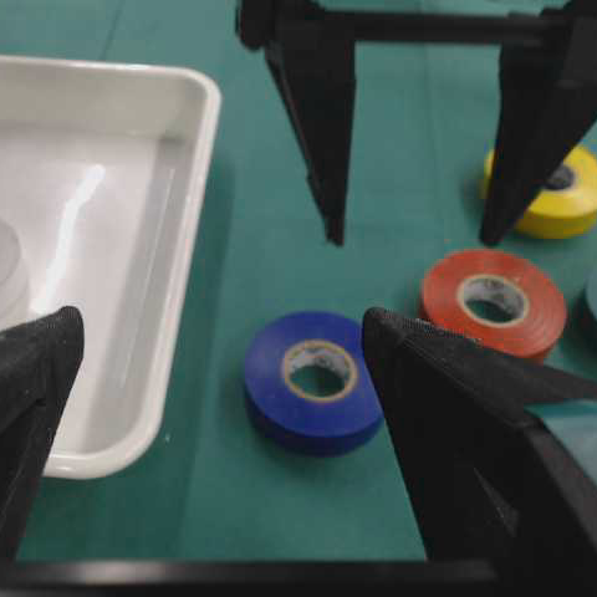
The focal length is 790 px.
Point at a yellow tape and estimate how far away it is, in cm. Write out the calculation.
Pixel: (561, 214)
Endpoints: (553, 190), (595, 222)
Size in pixels = sqrt((595 - 553)^2 + (222 - 190)^2) = 53 px
Physical size: about 3.1 cm
Distance = focal length * physical size / size in pixels = 790 * 3.1 / 53 = 46.2 cm
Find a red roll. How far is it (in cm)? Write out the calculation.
Pixel: (521, 322)
Endpoints: (426, 276), (565, 322)
Size in pixels = sqrt((565 - 426)^2 + (322 - 276)^2) = 146 px
Physical size: about 7.4 cm
Distance = focal length * physical size / size in pixels = 790 * 7.4 / 146 = 40.0 cm
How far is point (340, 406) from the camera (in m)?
0.379
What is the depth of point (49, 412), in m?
0.145
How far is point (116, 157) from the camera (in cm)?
52.1
